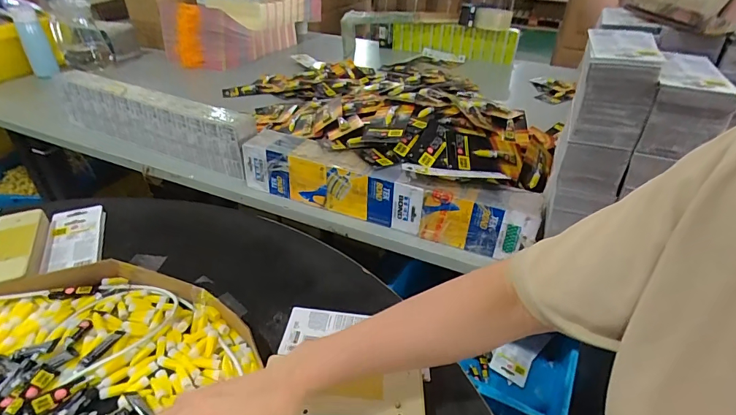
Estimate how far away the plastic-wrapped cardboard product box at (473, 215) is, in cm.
64.7
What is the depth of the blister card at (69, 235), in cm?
63.9
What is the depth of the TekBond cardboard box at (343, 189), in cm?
72.2
